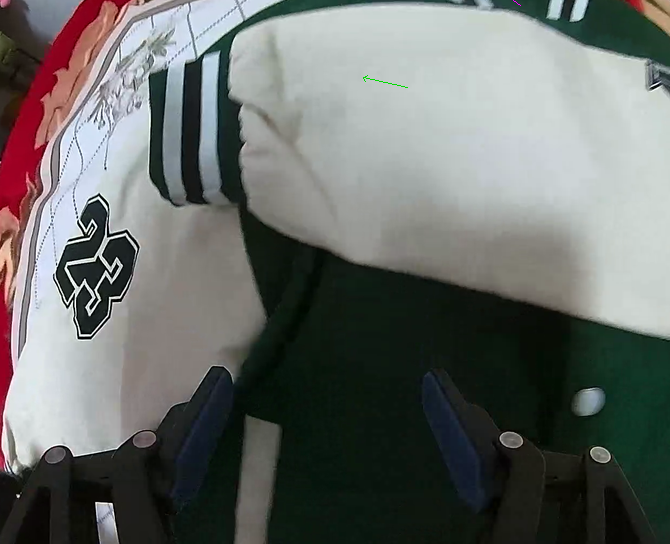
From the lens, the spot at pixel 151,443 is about 7 centimeters away.
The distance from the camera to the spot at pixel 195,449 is 7 centimeters.
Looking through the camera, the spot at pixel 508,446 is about 7 centimeters away.
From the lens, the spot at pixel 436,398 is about 9 centimeters away.
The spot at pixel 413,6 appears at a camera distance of 10 centimeters.
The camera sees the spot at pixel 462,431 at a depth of 8 centimeters.
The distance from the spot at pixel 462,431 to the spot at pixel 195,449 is 7 centimeters.
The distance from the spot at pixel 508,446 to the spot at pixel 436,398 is 3 centimeters.
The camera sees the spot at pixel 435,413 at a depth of 9 centimeters.
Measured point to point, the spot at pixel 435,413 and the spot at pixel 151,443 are 8 centimeters apart.
